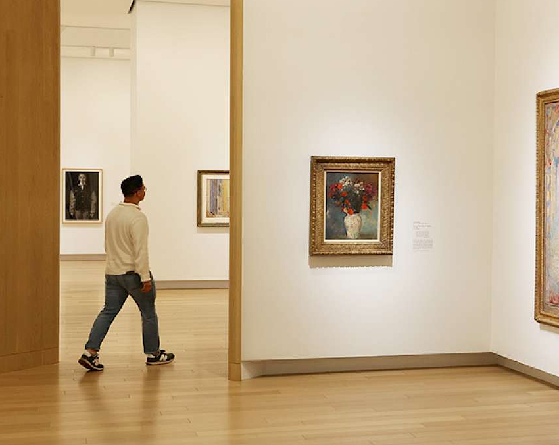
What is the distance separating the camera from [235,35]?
8023 mm

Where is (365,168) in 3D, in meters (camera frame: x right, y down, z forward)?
(0.90, -0.57, 8.36)

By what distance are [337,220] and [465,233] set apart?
1.50 meters

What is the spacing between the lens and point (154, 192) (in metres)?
16.2

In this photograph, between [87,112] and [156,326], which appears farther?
[87,112]

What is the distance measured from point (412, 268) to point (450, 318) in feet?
2.36

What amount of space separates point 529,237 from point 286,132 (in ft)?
8.88

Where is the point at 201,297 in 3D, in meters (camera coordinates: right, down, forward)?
(-1.47, 1.41, 15.00)

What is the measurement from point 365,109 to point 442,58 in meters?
1.05

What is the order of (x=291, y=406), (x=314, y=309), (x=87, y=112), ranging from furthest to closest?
(x=87, y=112)
(x=314, y=309)
(x=291, y=406)

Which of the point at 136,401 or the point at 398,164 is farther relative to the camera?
the point at 398,164

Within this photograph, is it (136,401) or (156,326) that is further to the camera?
(156,326)

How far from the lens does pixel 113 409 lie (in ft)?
22.5

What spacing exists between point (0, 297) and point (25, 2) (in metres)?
3.17

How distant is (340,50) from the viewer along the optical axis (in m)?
8.30

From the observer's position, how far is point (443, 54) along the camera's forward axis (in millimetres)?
8573

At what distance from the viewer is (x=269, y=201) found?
8.14 m

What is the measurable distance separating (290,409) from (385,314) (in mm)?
1987

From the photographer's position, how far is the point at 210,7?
16345mm

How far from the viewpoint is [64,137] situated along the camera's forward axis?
24.3 metres

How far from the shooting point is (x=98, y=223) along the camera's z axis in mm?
24400

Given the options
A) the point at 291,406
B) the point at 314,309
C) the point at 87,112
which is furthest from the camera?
the point at 87,112

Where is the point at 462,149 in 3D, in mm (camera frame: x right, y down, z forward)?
(1993, -798, 8648)
